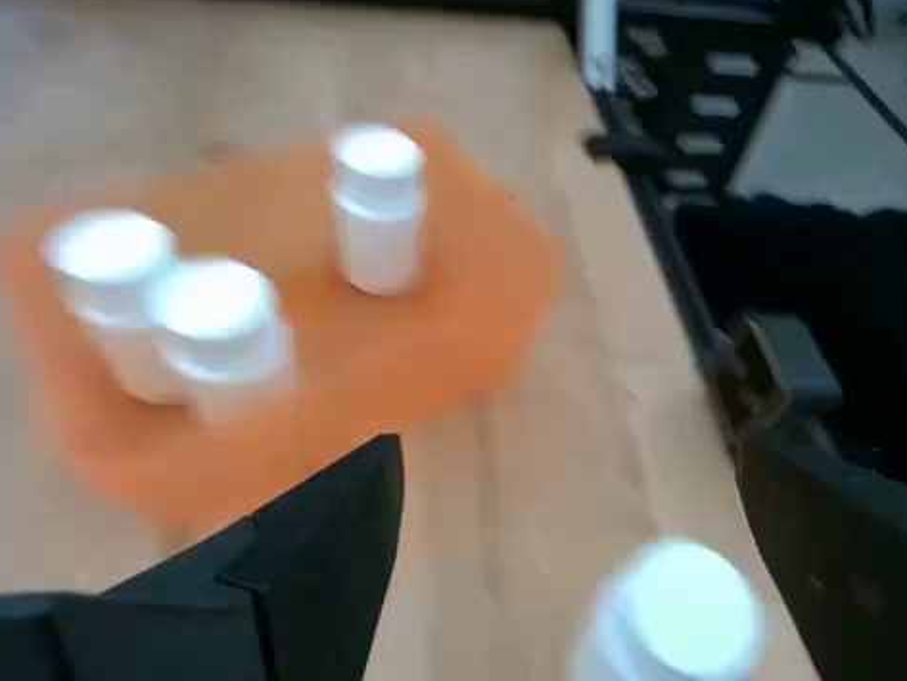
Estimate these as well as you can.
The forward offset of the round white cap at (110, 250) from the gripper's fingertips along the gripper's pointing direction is 11 cm.
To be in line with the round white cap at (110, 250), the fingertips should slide 15 cm to the left.
